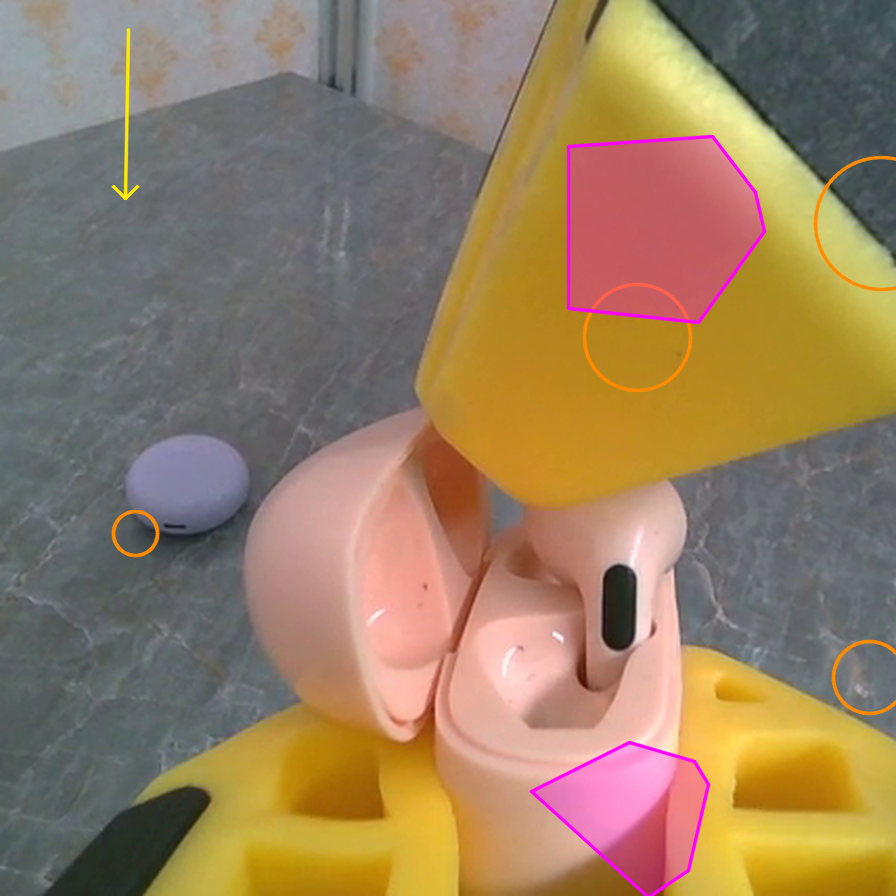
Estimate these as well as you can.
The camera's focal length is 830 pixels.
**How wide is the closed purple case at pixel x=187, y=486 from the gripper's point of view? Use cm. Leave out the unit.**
5.0

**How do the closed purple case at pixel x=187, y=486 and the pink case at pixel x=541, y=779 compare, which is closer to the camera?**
pink case

